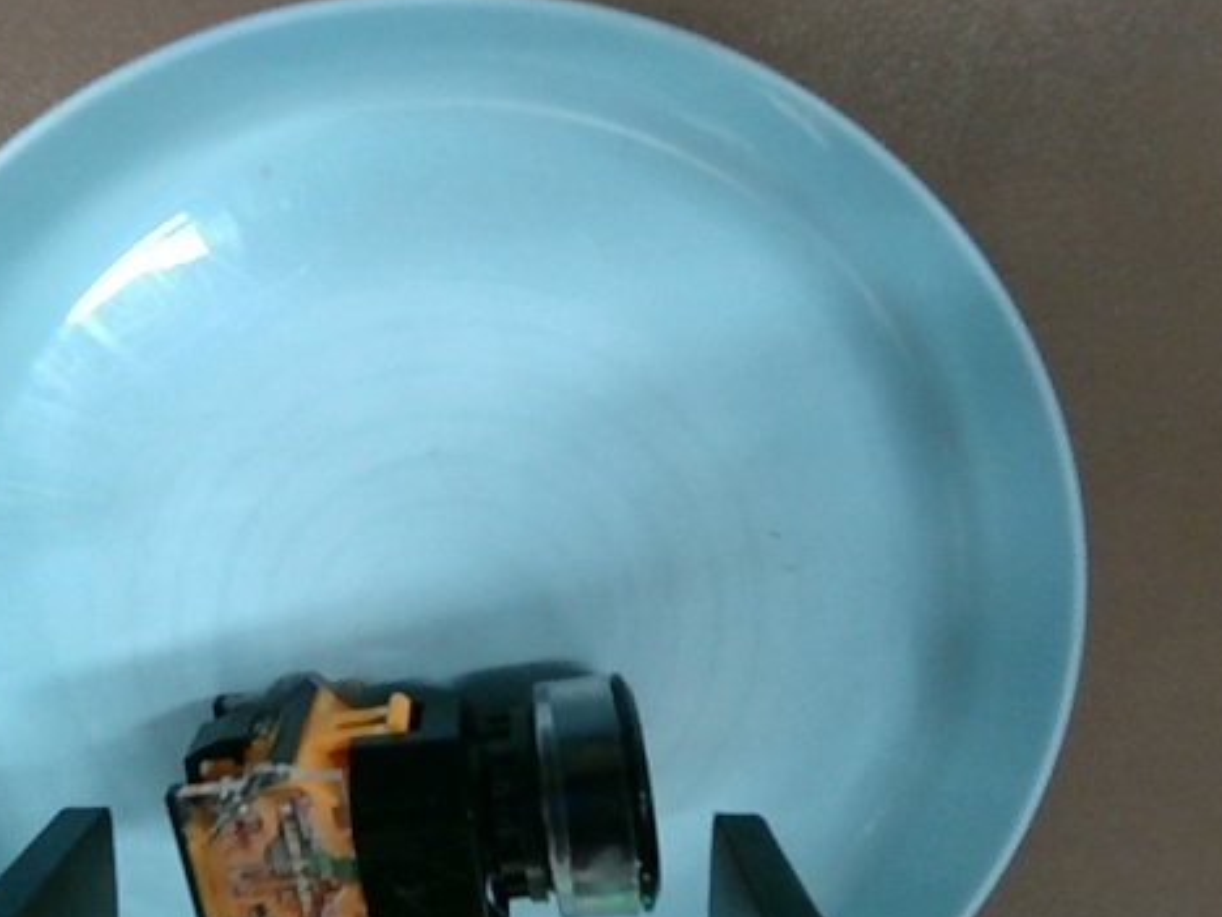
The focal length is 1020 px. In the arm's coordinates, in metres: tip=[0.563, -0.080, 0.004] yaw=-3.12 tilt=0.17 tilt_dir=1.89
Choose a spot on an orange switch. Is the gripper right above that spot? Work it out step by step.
Orange switch: pixel (411, 826)
Where the gripper would land: (412, 866)
Gap right in the image ≈ 0.001 m
Gap up in the image ≈ 0.022 m
Image right, in the arm's axes = (cos(yaw), sin(yaw)) = (cos(-3.12), sin(-3.12)) = (-1.000, -0.022)
Image up, in the arm's axes = (-sin(yaw), cos(yaw)) = (0.022, -1.000)
Move = gap right × image right + gap up × image up = 0.001 × (-1.000, -0.022) + 0.022 × (0.022, -1.000) = (-0.001, -0.022) m
Target = tip + move = (0.563, -0.080) + (-0.001, -0.022) = (0.562, -0.102) m
Length of the move = √((-0.001)² + (-0.022)²) = 0.022 m
Lined up (within 0.02 m)? 0.022 ≥ 0.02, so no
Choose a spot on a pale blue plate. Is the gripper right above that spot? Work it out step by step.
Pale blue plate: pixel (419, 317)
Where the gripper would land: (412, 866)
Gap right in the image ≈ 0.005 m
Gap up in the image ≈ 0.088 m
Image right, in the arm's axes = (cos(yaw), sin(yaw)) = (cos(-3.12), sin(-3.12)) = (-1.000, -0.022)
Image up, in the arm's axes = (-sin(yaw), cos(yaw)) = (0.022, -1.000)
Move = gap right × image right + gap up × image up = 0.005 × (-1.000, -0.022) + 0.088 × (0.022, -1.000) = (-0.003, -0.088) m
Target = tip + move = (0.563, -0.080) + (-0.003, -0.088) = (0.560, -0.168) m
Length of the move = √((-0.003)² + (-0.088)²) = 0.088 m
Lined up (within 0.02 m)? 0.088 ≥ 0.02, so no
